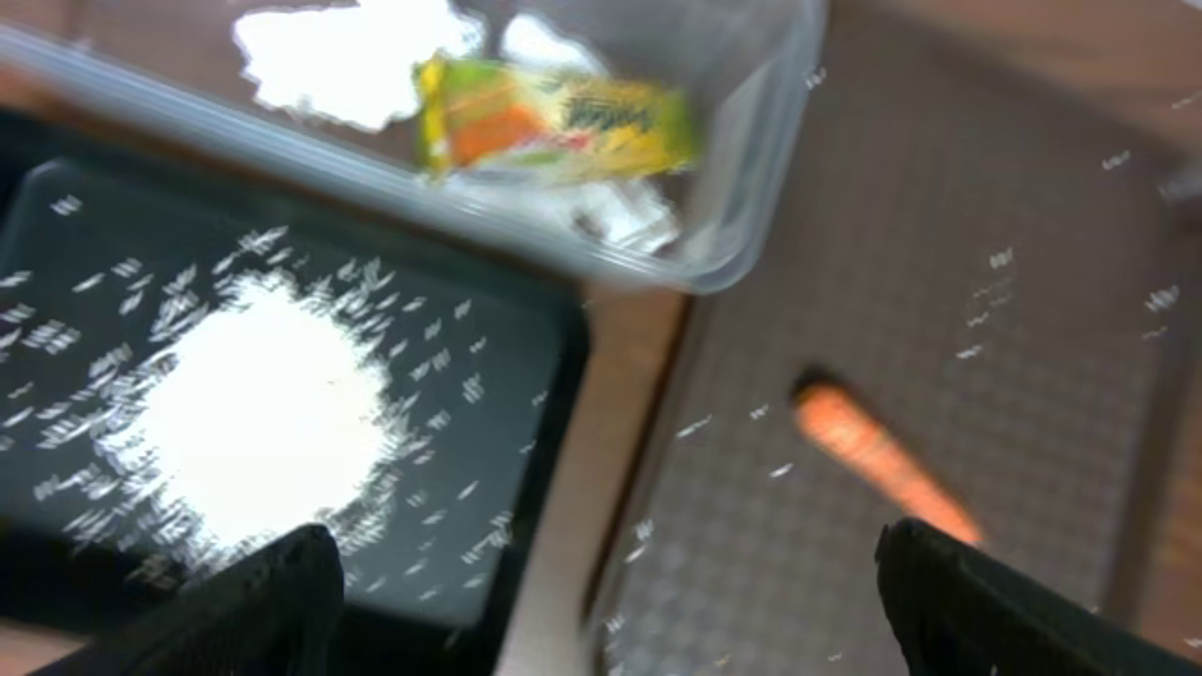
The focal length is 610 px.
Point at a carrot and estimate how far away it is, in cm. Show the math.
Location: (836, 423)
Opposite edges: (874, 487), (905, 449)
Apparent size = sqrt((905 - 874)^2 + (487 - 449)^2) = 49 px
Physical size ≈ 2.6 cm
Distance from the camera = focal length * physical size / apparent size = 610 * 2.6 / 49 = 32.4 cm
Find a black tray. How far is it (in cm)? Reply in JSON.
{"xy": [106, 205], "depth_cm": 27.1}
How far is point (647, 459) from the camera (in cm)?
30.9
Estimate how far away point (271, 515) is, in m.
0.276
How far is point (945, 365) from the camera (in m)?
0.342
